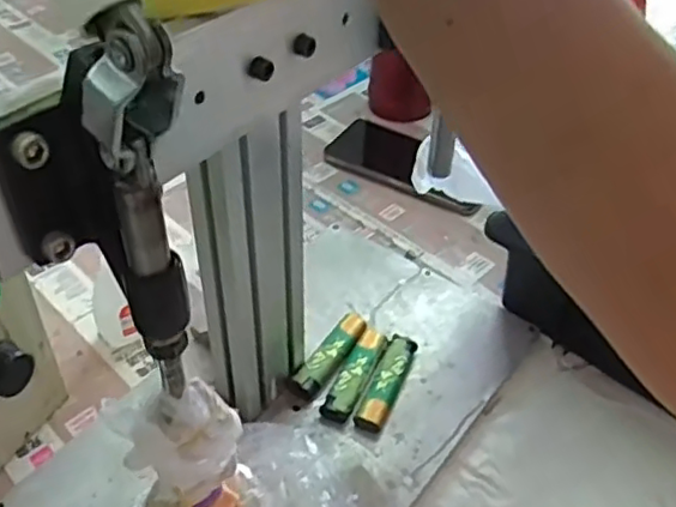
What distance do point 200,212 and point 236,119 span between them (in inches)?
3.14

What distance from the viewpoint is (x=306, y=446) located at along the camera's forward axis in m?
0.461

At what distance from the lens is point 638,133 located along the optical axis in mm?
199

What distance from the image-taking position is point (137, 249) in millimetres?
250

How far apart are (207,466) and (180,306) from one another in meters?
0.091

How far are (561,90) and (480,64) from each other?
24 mm

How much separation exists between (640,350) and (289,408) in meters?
0.299

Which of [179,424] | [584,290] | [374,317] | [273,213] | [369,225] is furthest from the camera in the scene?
[369,225]

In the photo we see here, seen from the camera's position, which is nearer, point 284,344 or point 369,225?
point 284,344

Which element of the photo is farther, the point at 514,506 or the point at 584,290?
the point at 514,506

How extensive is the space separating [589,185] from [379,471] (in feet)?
1.006

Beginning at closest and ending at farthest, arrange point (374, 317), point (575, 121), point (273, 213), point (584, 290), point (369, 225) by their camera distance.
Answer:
point (575, 121), point (584, 290), point (273, 213), point (374, 317), point (369, 225)

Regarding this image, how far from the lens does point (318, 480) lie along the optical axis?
0.454m

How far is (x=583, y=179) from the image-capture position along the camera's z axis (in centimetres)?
21.2

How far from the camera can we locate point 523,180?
8.77 inches

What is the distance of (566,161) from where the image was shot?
0.211 meters

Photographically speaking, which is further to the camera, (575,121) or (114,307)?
(114,307)

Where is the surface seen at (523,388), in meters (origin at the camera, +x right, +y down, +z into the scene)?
(0.134, 0.098, 0.523)

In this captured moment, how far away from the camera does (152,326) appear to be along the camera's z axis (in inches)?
10.71

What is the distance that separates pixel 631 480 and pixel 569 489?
4.3 cm

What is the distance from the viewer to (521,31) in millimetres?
191

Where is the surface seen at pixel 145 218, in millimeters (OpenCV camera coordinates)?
(-66, -12, 244)

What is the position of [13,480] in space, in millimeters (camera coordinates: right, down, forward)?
(-213, 149, 468)
